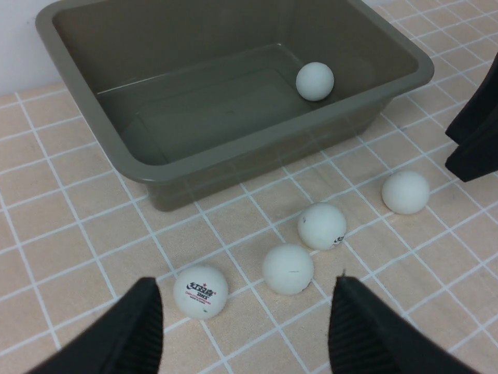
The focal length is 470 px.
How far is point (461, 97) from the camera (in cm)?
56.7
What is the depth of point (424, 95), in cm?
56.0
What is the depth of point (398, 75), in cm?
45.6
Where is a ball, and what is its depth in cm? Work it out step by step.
Position in the image: (200, 286)
Edges: (173, 292), (227, 292)
Apparent size = 227 − 173 = 54 px
Physical size ≈ 3.8 cm
Depth = focal length × physical size ÷ apparent size = 470 × 3.8 ÷ 54 = 33.1 cm
